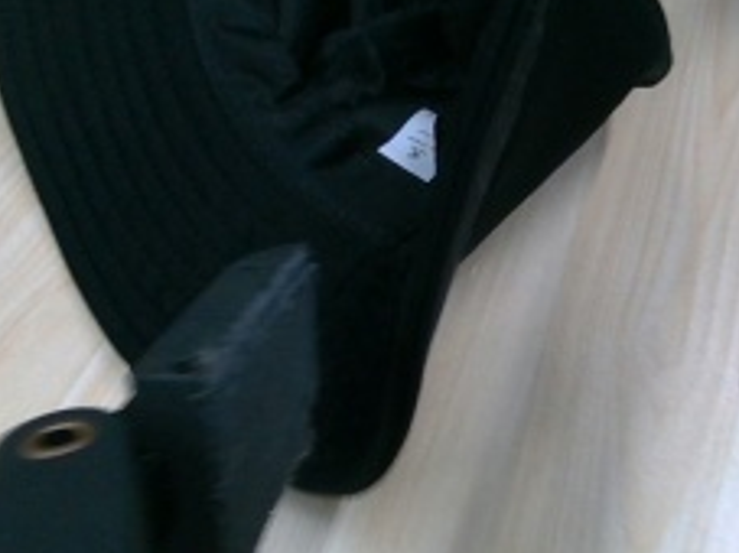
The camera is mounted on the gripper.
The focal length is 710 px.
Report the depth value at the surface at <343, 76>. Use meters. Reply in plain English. 0.255 m from the camera.
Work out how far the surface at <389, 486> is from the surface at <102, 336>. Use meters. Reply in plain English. About 0.099 m, straight-line.
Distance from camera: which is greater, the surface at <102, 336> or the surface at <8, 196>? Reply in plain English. The surface at <8, 196>, it's more distant.
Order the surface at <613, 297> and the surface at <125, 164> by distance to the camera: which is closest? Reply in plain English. The surface at <613, 297> is nearer the lens.
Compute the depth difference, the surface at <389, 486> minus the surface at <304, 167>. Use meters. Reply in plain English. About -0.046 m.
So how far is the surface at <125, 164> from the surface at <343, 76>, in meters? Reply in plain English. About 0.080 m, straight-line.
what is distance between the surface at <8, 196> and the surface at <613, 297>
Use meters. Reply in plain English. It comes to 0.206 m.
